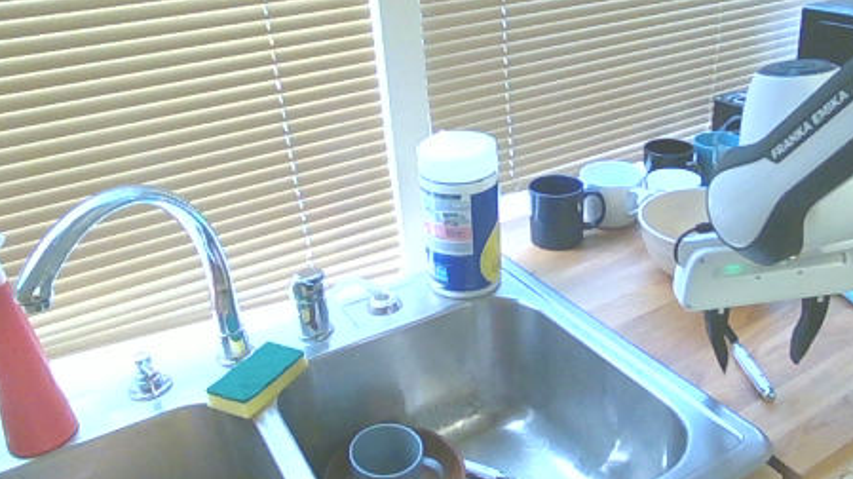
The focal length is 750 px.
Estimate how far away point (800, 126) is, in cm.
53.3
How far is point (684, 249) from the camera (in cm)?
76.0
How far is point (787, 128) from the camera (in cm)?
54.6
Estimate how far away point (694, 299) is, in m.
0.77
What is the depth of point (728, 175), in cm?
60.4
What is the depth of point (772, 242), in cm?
58.0
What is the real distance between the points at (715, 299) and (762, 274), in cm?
5.3
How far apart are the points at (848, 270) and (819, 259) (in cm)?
3.5
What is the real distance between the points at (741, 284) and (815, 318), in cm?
10.7
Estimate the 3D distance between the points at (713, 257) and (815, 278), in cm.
11.6
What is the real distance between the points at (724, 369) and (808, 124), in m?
0.39
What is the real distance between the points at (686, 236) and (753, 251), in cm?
16.3
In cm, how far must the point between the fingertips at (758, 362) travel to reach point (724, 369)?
4.5
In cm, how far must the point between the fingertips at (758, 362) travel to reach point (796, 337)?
5.0
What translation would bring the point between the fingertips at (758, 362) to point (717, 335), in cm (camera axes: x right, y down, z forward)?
-5.8, -3.7, -3.6
